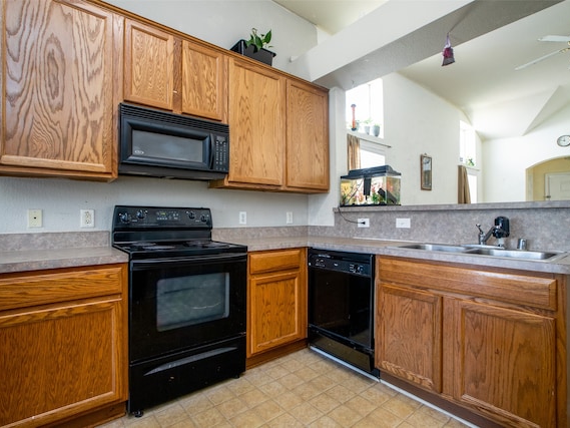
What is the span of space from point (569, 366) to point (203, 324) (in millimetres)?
1834

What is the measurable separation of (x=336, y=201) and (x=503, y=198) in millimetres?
6352

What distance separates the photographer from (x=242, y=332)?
2019mm

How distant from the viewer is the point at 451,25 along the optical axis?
1.96 meters

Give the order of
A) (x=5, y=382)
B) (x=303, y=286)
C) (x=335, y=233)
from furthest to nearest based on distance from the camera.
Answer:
(x=335, y=233)
(x=303, y=286)
(x=5, y=382)

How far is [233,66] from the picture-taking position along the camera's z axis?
2.26 meters

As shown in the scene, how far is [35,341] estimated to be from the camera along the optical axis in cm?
134

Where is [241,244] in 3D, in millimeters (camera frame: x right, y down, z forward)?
(-318, 220, 2175)

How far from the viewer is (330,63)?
2.60 meters

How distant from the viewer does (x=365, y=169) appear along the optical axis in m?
2.72

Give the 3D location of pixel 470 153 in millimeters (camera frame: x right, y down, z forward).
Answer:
(4346, -1413, 7102)

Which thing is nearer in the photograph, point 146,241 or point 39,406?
point 39,406

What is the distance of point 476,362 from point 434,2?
2.12m

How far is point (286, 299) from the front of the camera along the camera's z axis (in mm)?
2302

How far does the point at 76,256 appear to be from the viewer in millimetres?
1504

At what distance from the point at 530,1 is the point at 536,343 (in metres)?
1.85

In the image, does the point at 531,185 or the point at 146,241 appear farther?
the point at 531,185

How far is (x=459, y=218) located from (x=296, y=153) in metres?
1.38

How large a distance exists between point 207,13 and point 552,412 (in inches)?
131

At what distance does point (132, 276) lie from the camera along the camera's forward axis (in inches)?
62.2

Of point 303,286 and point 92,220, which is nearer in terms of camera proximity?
point 92,220

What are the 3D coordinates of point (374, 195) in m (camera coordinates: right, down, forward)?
(0.78, -0.16, 2.64)

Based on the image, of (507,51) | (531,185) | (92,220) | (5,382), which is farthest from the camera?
(531,185)
